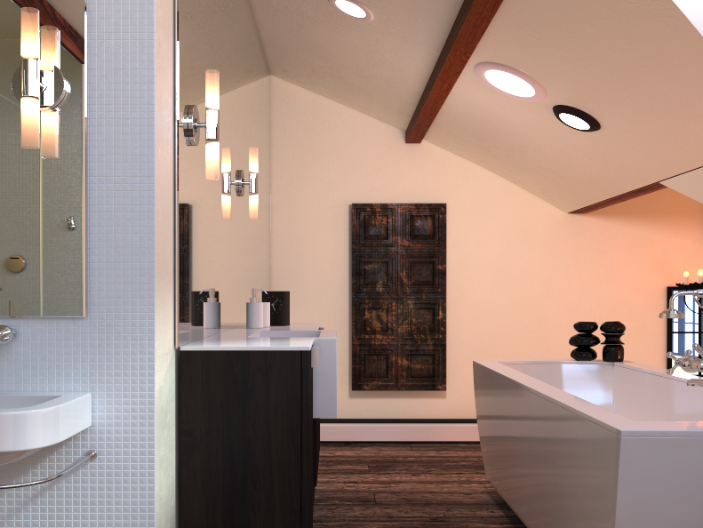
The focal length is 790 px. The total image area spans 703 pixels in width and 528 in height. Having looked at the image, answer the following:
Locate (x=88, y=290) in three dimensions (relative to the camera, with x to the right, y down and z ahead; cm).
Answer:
(-65, 7, 194)

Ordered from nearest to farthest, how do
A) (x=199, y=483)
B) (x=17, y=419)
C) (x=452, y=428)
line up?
(x=17, y=419)
(x=199, y=483)
(x=452, y=428)

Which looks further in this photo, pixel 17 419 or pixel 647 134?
pixel 647 134

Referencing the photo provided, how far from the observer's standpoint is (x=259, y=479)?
7.19 ft

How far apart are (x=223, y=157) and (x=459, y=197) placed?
2.68 m

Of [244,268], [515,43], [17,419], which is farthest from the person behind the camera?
[244,268]

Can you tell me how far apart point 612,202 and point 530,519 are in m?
2.43

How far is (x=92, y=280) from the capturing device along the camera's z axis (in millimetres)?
1943

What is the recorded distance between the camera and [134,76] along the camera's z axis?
6.50 feet

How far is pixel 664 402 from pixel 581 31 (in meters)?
1.59

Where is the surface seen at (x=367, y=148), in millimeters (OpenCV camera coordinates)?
(109, -792, 5485)

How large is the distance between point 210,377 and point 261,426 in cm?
20

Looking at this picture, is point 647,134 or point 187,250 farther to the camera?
point 647,134

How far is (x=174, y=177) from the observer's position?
221cm

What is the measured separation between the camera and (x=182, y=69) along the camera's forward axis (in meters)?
2.28

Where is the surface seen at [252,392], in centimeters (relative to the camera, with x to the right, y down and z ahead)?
(-28, 36, 219)

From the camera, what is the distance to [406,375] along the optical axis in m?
5.36

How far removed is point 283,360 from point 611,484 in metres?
0.93

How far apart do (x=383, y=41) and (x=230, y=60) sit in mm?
904

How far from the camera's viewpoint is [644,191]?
14.2 ft

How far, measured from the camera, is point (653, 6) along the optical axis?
8.32 feet

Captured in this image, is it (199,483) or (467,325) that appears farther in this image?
(467,325)

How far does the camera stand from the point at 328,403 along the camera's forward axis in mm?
2606
